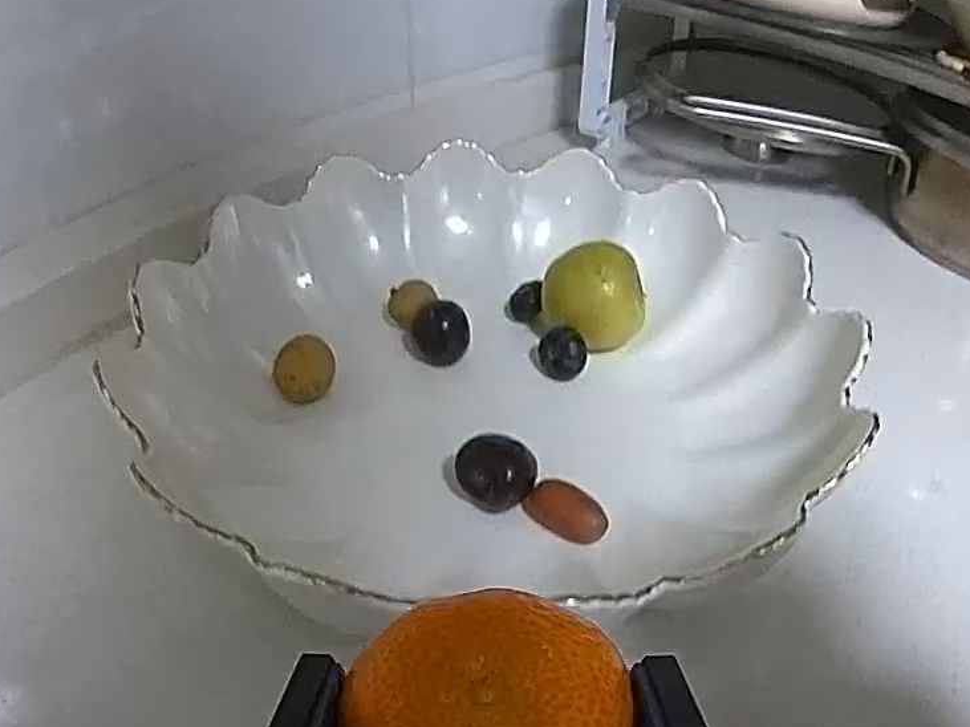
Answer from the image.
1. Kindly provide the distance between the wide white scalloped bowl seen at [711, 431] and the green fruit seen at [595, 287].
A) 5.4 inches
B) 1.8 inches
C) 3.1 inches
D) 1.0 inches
C
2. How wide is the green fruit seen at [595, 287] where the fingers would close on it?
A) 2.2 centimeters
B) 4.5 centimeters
B
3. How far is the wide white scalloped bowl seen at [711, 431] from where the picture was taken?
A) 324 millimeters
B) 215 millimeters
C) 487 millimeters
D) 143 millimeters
A
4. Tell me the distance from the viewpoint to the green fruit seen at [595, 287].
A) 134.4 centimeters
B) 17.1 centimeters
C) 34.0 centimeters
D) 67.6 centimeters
C
